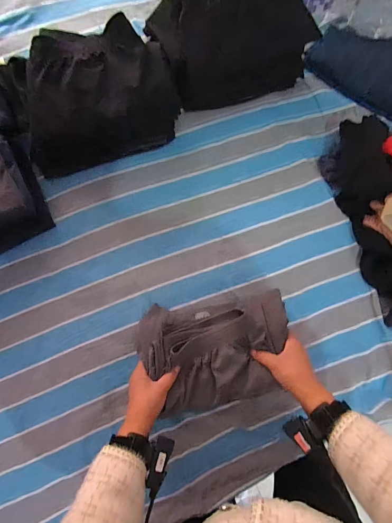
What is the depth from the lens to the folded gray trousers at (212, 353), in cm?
56.7
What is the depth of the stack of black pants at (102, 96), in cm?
63.2
